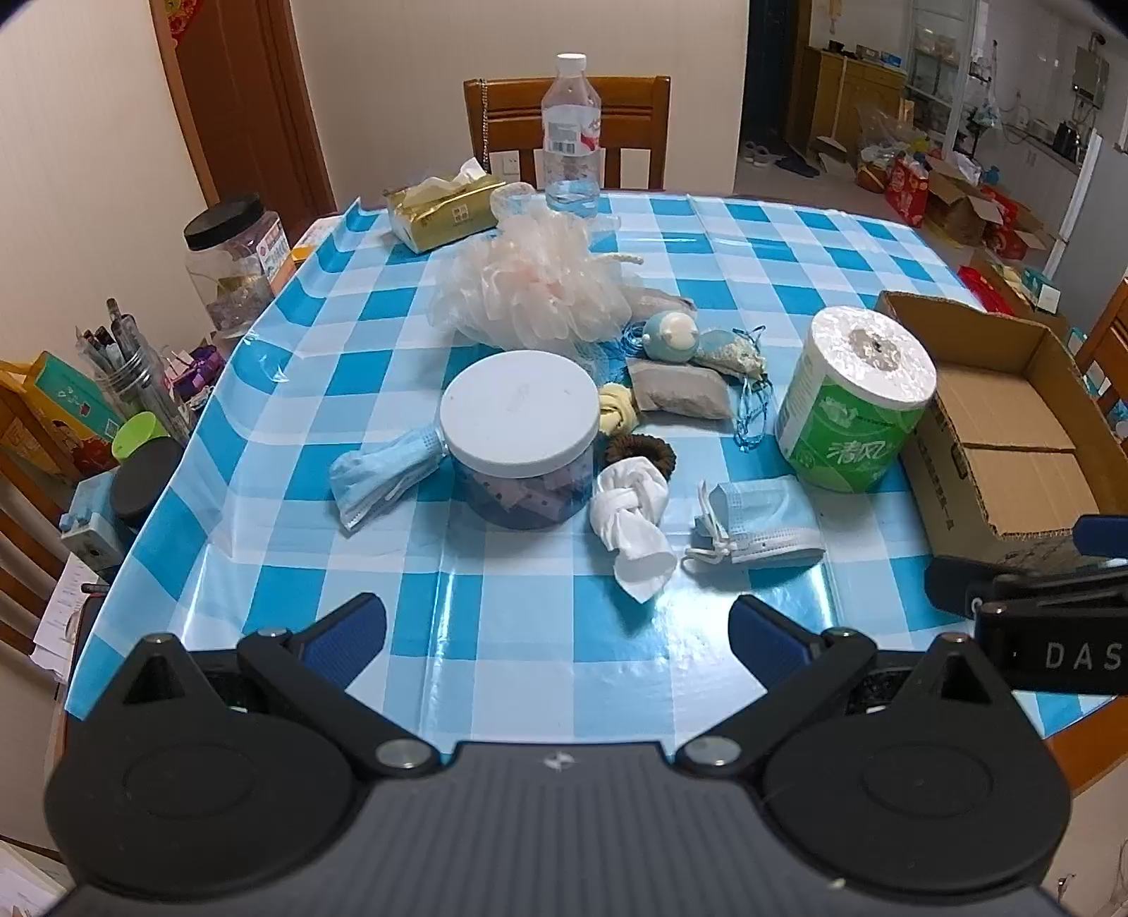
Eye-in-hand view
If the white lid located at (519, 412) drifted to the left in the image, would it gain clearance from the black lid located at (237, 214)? No.
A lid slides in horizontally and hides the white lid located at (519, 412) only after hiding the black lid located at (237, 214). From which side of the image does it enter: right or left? Left.
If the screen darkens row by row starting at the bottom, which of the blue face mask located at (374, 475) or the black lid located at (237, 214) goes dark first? The blue face mask.
